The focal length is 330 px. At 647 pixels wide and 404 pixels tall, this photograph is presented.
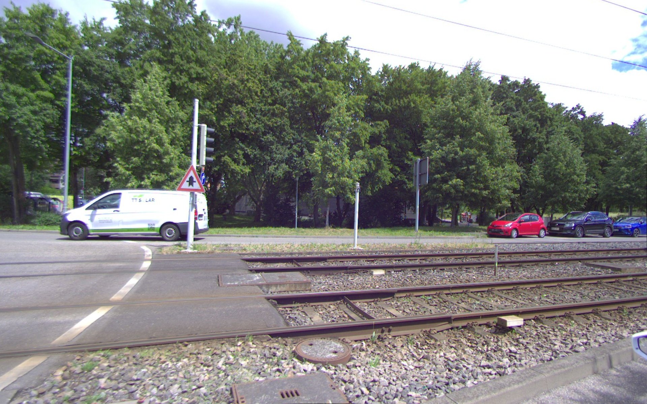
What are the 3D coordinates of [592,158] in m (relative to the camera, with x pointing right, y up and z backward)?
(29.05, 4.80, -36.20)

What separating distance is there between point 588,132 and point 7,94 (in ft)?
174

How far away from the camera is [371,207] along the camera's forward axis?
30090mm

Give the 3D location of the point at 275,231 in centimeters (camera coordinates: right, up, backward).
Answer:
(-234, -120, -1548)

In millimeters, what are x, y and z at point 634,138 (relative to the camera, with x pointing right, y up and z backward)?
(27092, 5583, -29186)

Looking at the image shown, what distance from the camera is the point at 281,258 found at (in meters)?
8.85

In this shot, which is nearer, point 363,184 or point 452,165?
point 452,165

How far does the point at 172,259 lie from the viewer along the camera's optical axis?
748cm

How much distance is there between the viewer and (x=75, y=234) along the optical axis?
12504 millimetres

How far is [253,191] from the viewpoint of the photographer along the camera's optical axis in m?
45.0

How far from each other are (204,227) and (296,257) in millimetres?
5126

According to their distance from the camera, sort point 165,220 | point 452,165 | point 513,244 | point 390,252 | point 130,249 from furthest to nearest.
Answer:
1. point 452,165
2. point 513,244
3. point 165,220
4. point 390,252
5. point 130,249

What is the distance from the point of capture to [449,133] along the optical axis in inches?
884

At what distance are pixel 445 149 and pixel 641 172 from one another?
21036 mm

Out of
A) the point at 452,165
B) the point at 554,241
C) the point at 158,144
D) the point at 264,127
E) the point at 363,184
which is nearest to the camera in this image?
the point at 554,241

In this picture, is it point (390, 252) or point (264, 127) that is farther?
point (264, 127)

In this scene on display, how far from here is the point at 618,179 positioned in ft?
95.2

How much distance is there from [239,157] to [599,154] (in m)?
37.5

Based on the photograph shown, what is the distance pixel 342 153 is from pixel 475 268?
39.0 feet

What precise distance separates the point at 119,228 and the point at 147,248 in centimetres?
427

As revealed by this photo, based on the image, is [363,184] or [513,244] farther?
[363,184]

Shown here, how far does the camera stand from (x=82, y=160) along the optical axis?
75.4 ft

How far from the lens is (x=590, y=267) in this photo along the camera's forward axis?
9014 millimetres
